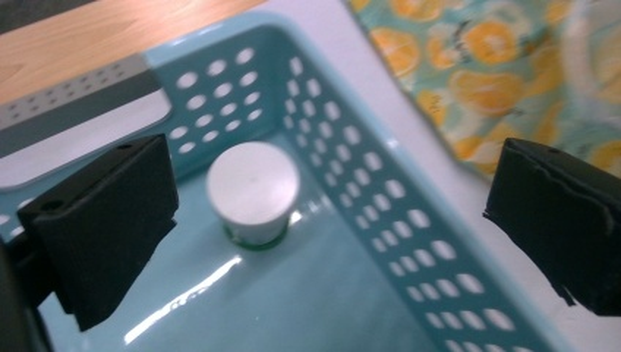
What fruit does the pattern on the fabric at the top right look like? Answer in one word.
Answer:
Oranges
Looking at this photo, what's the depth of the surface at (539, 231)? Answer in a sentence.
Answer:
From the look of it, the surface at (539, 231) is 7.2 cm from the camera.
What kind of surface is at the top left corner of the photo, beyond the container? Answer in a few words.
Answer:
A light brown, wood-look surface
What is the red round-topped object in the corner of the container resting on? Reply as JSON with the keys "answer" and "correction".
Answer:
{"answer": "the floor of the container", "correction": "the round-topped object is white, not red"}
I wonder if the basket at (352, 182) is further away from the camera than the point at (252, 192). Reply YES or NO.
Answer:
YES
